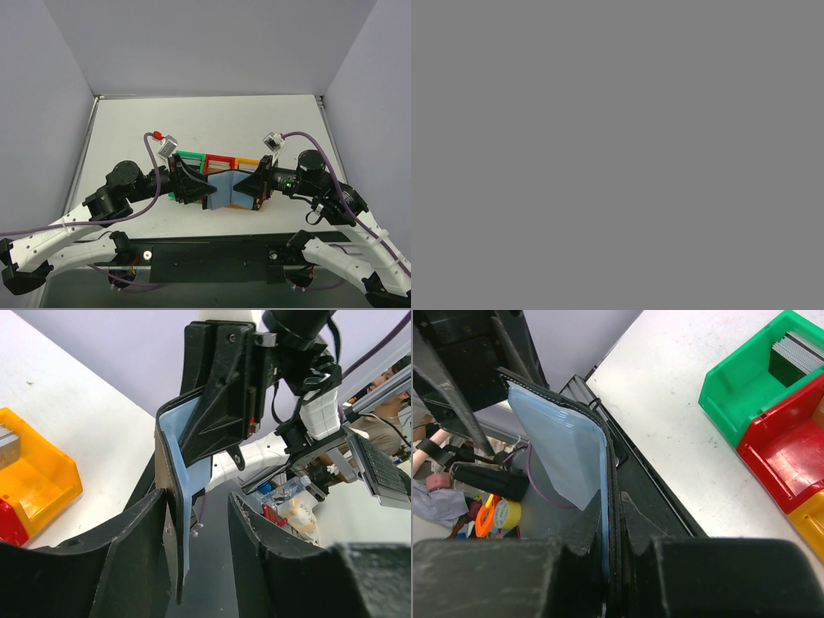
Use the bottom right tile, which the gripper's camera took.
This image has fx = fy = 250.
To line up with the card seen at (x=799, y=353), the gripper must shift right.
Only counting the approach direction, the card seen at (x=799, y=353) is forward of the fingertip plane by 271 mm.
